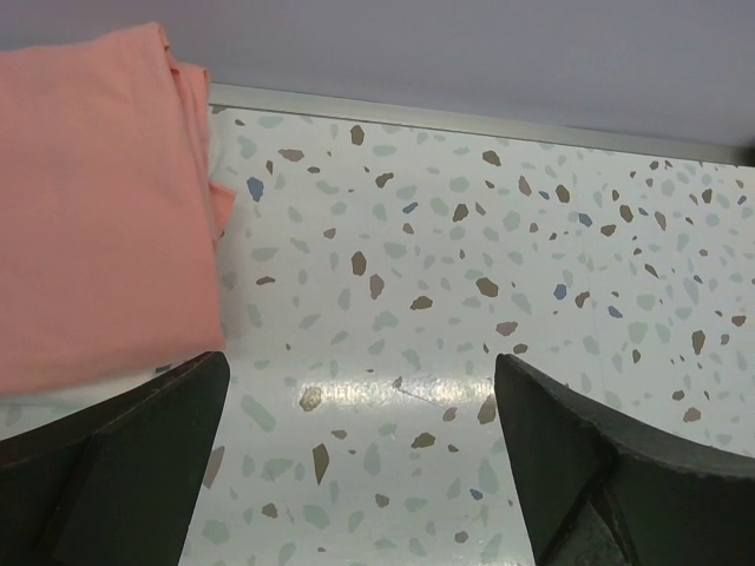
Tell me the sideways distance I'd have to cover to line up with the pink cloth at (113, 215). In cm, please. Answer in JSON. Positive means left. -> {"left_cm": 16.1}
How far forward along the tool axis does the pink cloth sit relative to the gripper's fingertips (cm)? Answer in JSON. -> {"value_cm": 14.4}
